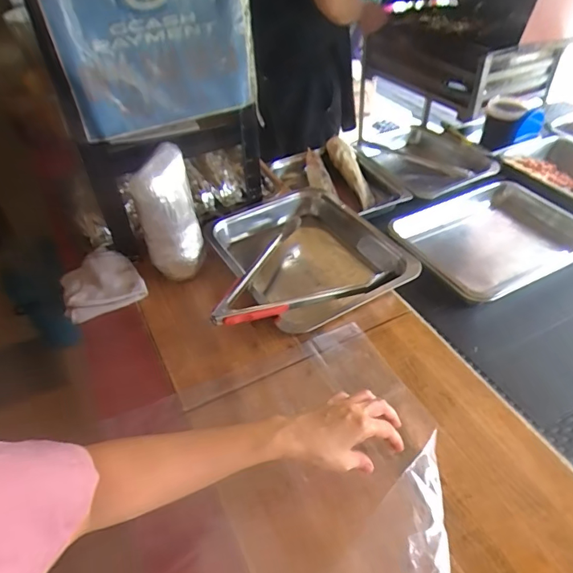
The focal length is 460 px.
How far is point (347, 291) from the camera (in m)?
0.75
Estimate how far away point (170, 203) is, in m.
0.74
